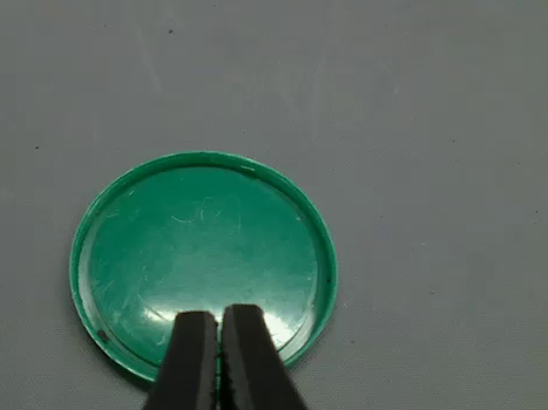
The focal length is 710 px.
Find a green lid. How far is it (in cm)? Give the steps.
Location: (197, 231)
Endpoints: (71, 278), (332, 246)
Span in pixels = √((332 − 71)² + (278 − 246)²) = 263 px
Physical span ≈ 8.8 cm
Distance from the camera = focal length × physical span / span in pixels = 710 × 8.8 / 263 = 23.8 cm
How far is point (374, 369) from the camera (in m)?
0.221
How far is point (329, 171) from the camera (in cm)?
26.4
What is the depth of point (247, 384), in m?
0.142
